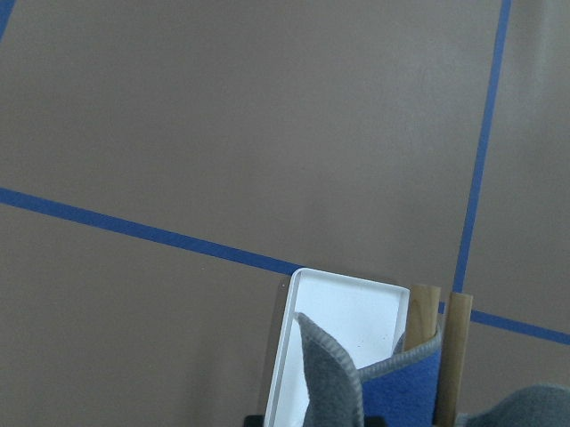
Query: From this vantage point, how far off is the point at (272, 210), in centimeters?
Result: 32.7cm.
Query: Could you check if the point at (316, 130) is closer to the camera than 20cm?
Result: No.
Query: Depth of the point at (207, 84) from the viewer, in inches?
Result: 12.6in.
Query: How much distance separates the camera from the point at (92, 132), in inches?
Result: 11.6in.
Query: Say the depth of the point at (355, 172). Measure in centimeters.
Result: 34.9cm.
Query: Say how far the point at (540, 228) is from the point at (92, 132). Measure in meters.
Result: 0.405m.
